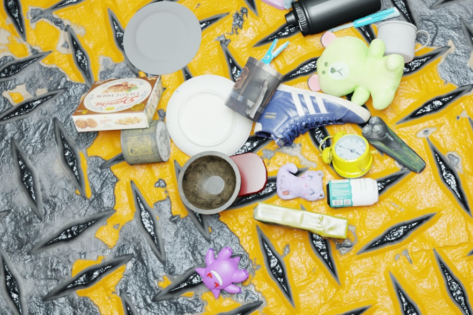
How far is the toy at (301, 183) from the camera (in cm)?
100.9
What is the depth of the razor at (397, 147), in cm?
100.5
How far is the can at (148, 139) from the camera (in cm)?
101.2
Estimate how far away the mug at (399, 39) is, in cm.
104.5
